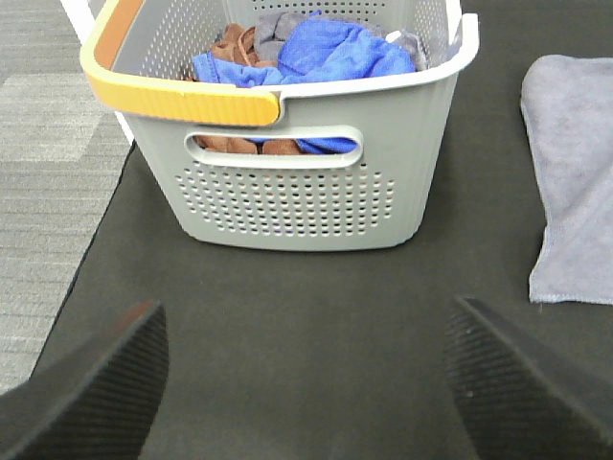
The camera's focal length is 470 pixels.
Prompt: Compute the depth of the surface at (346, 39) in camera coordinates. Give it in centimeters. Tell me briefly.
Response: The surface at (346, 39) is at a depth of 49.1 cm.

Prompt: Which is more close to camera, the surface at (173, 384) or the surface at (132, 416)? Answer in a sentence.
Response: Of the surface at (173, 384) and the surface at (132, 416), the one in front from the camera's view is the surface at (132, 416).

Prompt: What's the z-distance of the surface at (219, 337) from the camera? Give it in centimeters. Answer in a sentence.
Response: Looking through the camera, the surface at (219, 337) is about 38.6 cm away.

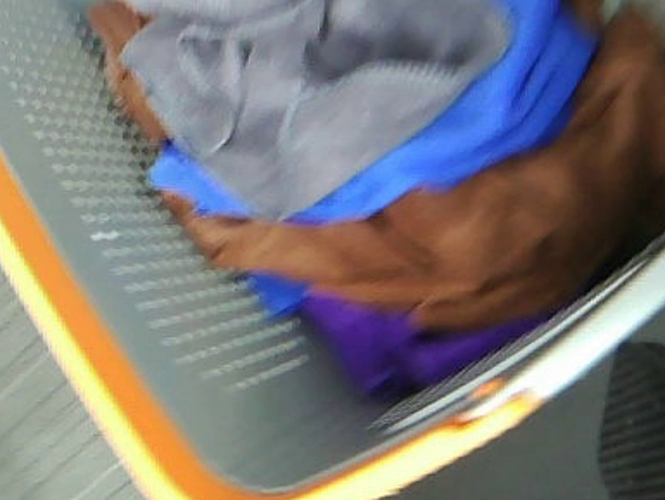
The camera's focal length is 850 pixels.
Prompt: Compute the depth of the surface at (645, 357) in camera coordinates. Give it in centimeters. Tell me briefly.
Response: The surface at (645, 357) is at a depth of 11.6 cm.

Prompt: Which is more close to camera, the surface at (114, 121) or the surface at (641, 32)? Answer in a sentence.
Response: Of the surface at (114, 121) and the surface at (641, 32), the one in front from the camera's view is the surface at (641, 32).

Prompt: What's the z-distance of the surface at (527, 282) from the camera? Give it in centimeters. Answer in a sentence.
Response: Looking through the camera, the surface at (527, 282) is about 39.4 cm away.

